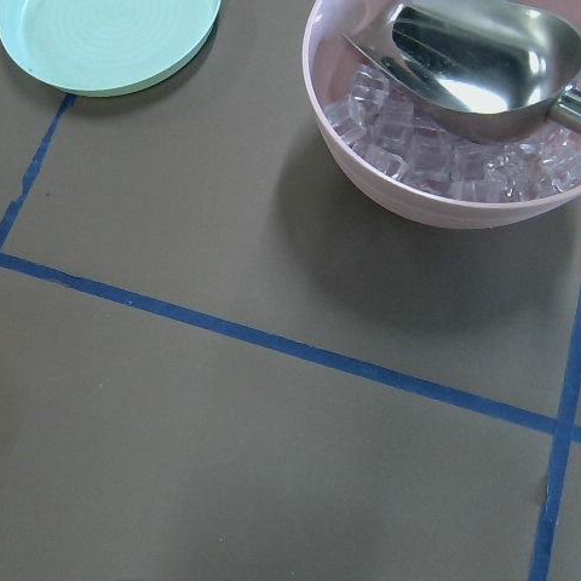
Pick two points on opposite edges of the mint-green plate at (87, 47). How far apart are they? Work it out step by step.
Real size ≈ 15.7 cm
Edge pixels: (5, 48), (199, 48)
Size in the image = 199 - 5 = 194 px
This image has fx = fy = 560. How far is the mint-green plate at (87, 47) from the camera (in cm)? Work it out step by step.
Depth = focal length * real size / size in the image = 560 * 15.7 / 194 = 45.3 cm
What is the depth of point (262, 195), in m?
0.403
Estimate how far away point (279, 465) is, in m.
0.345
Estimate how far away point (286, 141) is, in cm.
41.5
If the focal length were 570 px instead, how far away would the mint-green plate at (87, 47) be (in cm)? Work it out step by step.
Depth = focal length * real size / size in the image = 570 * 15.7 / 194 = 46.1 cm
